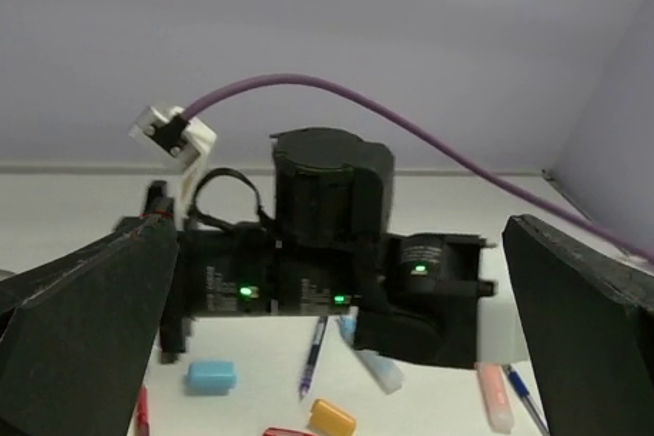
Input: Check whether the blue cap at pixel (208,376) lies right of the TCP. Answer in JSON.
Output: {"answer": false}
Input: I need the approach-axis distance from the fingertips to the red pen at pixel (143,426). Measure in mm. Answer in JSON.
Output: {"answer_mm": 39}
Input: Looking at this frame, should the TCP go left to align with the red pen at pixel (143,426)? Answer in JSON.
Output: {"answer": true}
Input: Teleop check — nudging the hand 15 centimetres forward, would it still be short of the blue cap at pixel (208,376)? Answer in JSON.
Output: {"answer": false}
